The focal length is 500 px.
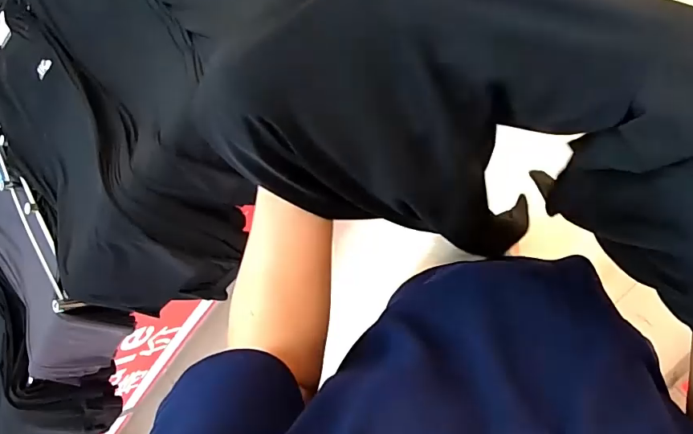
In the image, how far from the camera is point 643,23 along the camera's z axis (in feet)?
0.71

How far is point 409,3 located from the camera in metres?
0.23

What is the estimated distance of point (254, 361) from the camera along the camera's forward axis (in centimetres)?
36.2

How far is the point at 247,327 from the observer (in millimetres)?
403

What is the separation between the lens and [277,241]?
38.4 cm

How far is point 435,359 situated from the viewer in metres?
0.34

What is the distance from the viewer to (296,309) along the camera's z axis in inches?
15.66
